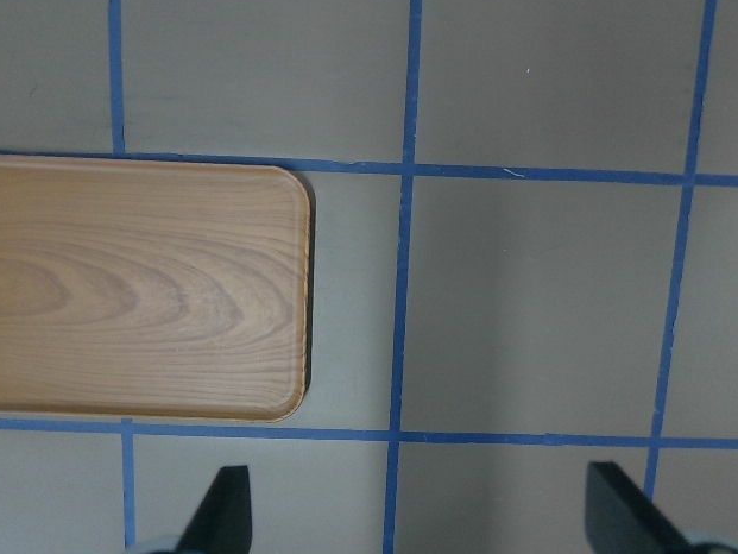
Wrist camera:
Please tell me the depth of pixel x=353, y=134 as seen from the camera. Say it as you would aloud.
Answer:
eighteen inches
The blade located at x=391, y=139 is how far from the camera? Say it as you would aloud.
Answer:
not in this picture
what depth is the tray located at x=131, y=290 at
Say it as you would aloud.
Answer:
nineteen inches
